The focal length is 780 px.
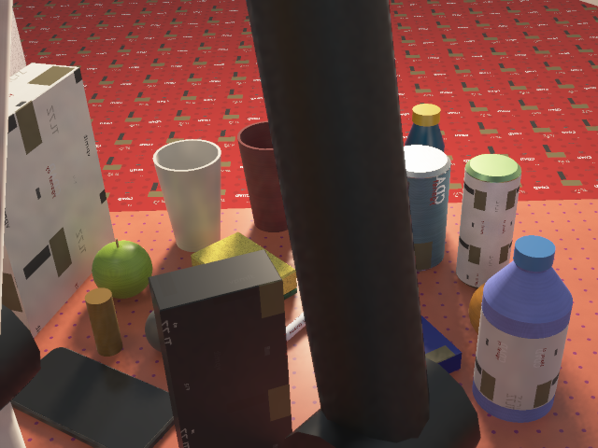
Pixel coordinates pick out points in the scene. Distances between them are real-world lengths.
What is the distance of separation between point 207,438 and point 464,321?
0.30m

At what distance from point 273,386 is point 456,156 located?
5.963 ft

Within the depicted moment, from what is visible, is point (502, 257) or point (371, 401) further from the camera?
point (502, 257)

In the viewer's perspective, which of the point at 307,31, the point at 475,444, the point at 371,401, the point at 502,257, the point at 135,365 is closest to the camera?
the point at 307,31

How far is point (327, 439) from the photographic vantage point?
349 millimetres

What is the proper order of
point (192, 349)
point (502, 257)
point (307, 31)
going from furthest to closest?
point (502, 257) → point (192, 349) → point (307, 31)

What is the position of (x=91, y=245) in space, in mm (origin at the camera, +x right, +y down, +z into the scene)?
(-225, 23, 840)

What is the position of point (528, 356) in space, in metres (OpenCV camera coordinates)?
(0.180, 0.104, 0.608)

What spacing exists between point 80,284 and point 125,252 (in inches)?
3.26

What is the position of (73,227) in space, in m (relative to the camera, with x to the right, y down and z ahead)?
(-0.233, 0.003, 0.802)

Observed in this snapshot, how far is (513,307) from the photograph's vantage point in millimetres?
595

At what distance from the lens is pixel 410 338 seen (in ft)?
1.10

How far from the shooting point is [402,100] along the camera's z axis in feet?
8.71

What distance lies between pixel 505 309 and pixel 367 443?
11.17 inches

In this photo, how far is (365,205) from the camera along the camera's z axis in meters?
0.30

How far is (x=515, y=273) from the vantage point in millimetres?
598

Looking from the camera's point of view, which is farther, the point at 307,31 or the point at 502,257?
the point at 502,257

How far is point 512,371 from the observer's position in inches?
24.42

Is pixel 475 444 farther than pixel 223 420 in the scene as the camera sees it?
No

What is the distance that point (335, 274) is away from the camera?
313mm

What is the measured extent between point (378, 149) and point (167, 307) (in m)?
0.26

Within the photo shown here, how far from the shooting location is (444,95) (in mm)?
2673

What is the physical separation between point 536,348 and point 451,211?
0.34 meters
